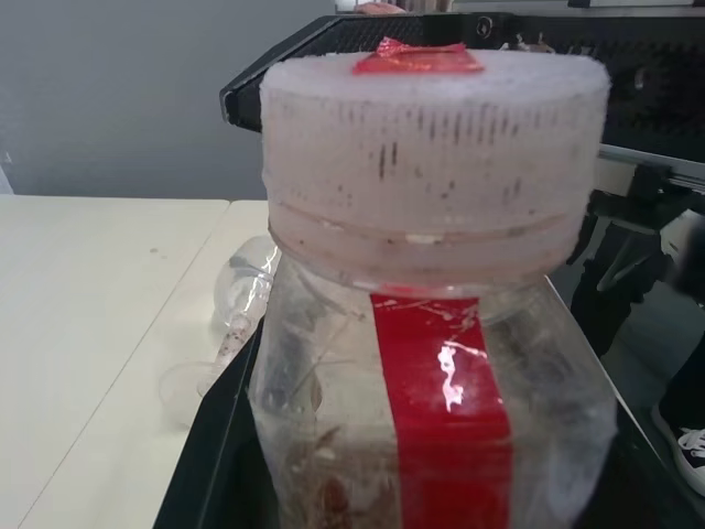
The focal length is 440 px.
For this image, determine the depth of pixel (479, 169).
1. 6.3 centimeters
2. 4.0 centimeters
1.
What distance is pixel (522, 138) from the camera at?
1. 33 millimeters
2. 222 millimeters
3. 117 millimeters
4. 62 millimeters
4.
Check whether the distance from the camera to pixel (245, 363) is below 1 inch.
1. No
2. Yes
1.
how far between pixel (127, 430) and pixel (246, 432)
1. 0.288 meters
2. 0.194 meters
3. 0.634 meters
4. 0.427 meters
1.
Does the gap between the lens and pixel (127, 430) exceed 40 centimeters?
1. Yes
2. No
2.
